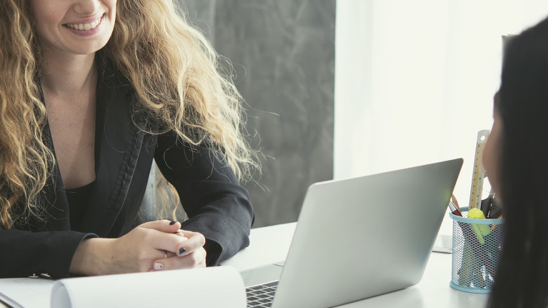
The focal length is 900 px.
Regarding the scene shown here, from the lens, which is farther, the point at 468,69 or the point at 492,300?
the point at 468,69

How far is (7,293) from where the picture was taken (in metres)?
1.28

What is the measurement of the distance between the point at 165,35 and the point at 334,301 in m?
0.85

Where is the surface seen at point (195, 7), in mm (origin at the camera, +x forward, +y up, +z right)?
(3391, 556, -299)

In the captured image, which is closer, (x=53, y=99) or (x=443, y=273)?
(x=443, y=273)

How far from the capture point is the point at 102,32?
5.75 ft

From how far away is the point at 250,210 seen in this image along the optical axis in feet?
5.76

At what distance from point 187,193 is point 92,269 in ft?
1.53

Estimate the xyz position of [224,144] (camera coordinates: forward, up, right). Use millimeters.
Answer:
(1897, 19, -105)

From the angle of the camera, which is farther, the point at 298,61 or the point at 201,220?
the point at 298,61

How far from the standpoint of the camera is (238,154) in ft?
11.6

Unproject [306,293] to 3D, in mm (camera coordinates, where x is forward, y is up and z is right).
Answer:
(1241, -191, 45)

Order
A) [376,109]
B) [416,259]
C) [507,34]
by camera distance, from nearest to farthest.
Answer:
[416,259]
[507,34]
[376,109]

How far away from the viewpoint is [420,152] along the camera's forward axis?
109 inches

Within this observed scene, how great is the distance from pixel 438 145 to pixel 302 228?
160cm

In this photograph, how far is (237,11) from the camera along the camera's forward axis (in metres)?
3.38

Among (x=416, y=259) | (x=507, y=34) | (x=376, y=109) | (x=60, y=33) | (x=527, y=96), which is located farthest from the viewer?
(x=376, y=109)

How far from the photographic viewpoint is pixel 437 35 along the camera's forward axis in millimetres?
2693

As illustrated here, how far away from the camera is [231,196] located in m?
1.77

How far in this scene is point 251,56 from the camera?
11.1 feet

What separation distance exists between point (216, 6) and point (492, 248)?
228 cm

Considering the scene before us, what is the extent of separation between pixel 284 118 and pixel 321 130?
180 millimetres

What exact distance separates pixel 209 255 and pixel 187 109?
462 millimetres
